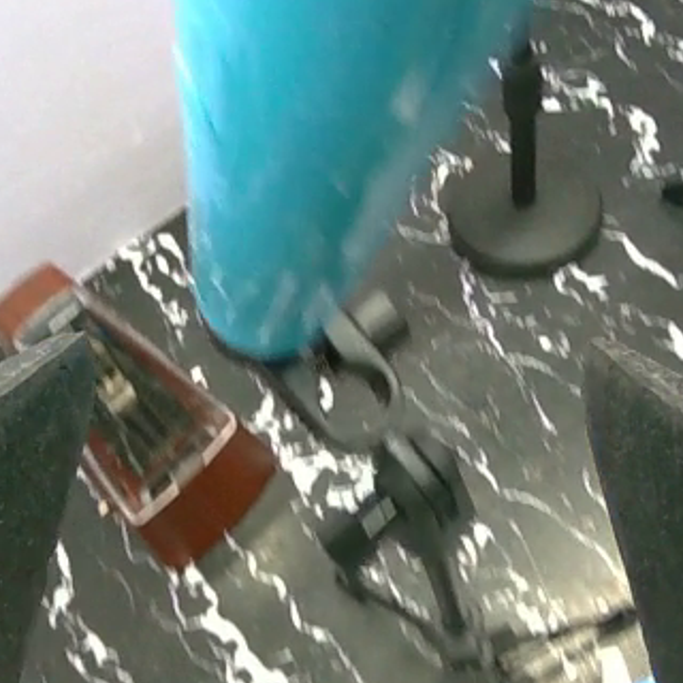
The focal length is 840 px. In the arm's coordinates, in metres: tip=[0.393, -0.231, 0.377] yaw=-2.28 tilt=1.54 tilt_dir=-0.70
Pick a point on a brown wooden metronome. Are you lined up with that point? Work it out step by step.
Brown wooden metronome: at (171, 457)
Going straight down, the gripper lands at: (336, 358)
Offset right in the image ≈ -0.142 m
Offset up in the image ≈ 0.119 m (measured in the arm's xy plane; from this camera angle, the point appears below the landing spot)
Image right, in the arm's axes = (cos(yaw), sin(yaw)) = (cos(-2.28), sin(-2.28)) = (-0.651, -0.759)
Image up, in the arm's axes = (-sin(yaw), cos(yaw)) = (0.759, -0.651)
Move = offset right · image right + offset up · image up = -0.142 · (-0.651, -0.759) + 0.119 · (0.759, -0.651) = (0.183, 0.030) m
Goal = tip + move = (0.393, -0.231) + (0.183, 0.030) = (0.576, -0.201) m
Length of the move = √(0.183² + 0.030²) = 0.185 m
Lined up (within 0.02 m)? 0.185 ≥ 0.02, so no
